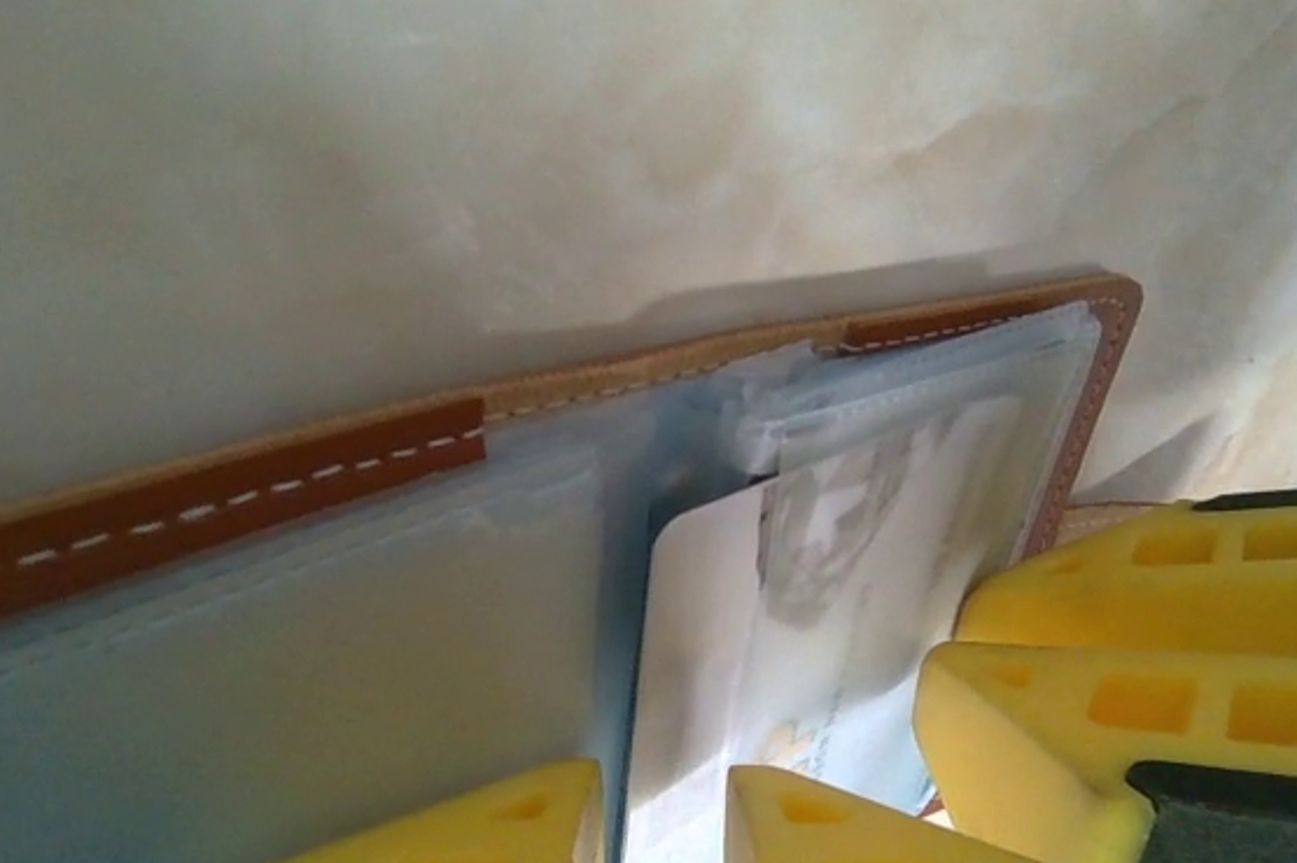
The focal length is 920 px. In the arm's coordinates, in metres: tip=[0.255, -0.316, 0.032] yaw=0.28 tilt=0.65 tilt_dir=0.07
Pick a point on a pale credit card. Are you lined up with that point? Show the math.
Pale credit card: at (733, 651)
Where the gripper would land if lowered straight down: (652, 790)
Gap right in the picture ≈ 0.010 m
Gap up in the picture ≈ 0.014 m
Picture right, in the arm's axes = (cos(yaw), sin(yaw)) = (cos(0.28), sin(0.28)) = (0.961, 0.276)
Picture up, in the arm's axes = (-sin(yaw), cos(yaw)) = (-0.276, 0.961)
Move = gap right × picture right + gap up × picture up = 0.010 × (0.961, 0.276) + 0.014 × (-0.276, 0.961) = (0.006, 0.016) m
Goal = tip + move = (0.255, -0.316) + (0.006, 0.016) = (0.261, -0.300) m
Distance to move = √(0.006² + 0.016²) = 0.017 m
Lined up (within 0.02 m)? 0.017 < 0.02, so yes
